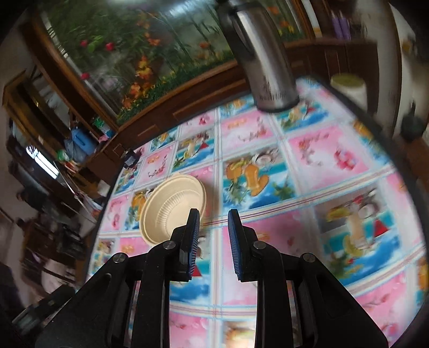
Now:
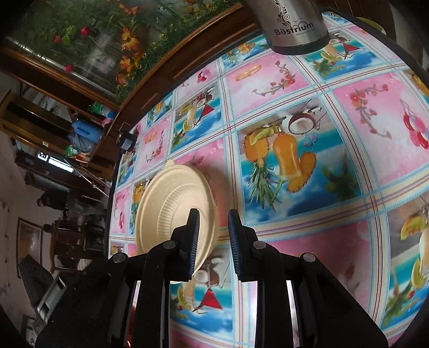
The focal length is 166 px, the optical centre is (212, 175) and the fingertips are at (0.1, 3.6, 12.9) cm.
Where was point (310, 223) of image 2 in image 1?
[262, 212]
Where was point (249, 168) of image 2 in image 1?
[228, 183]
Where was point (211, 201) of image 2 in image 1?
[204, 202]
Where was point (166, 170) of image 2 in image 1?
[173, 178]
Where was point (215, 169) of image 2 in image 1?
[205, 183]
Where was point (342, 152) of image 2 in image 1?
[286, 175]
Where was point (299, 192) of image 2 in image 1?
[256, 196]
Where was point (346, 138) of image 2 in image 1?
[289, 167]
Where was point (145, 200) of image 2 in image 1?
[149, 201]
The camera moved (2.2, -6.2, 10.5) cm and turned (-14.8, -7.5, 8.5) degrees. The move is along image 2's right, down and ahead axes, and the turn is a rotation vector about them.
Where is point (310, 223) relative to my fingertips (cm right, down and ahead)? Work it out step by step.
Same point in image 1: (262, 212)
Lens distortion: too large to triangulate
Estimated depth ≈ 12.6 cm
Right of the camera ≈ 8.9 cm
Down from the camera ≈ 4.4 cm
Offset = (right, down, depth) - fingertips = (8.9, 4.4, 12.6) - (0.1, 3.6, 12.9) = (8.8, 0.8, -0.3) cm
Between the fingers? no
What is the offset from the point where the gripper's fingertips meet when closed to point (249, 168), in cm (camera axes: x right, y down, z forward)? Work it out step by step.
Same point in image 1: (228, 183)
Lens distortion: small
Corrected for the turn = (228, 183) rotated by (14.8, 7.5, -8.5) degrees = (249, 135)
Shift in y = 135 - 168 = -33 px
Pixels from centre = 135 - 175 = -40 px
Depth = (focal length × move down - pixels from centre × move ahead) / shift = (166 × (-6.2) - (-40) × 10.5) / (-33) = (-1029.2 - (-420)) / (-33) = -609.2 / (-33) = 18.5 cm
Right of the camera = (x - centre x) × depth / focal length = (249 - 212) × 18.5 / 166 = 4.1 cm
Down from the camera = (y - centre y) × depth / focal length = (168 - 175) × 18.5 / 166 = -0.8 cm
Offset = (right, down, depth) - fingertips = (4.1, -0.8, 18.5) - (0.1, 3.6, 12.9) = (4.0, -4.4, 5.6) cm
Between the fingers? no
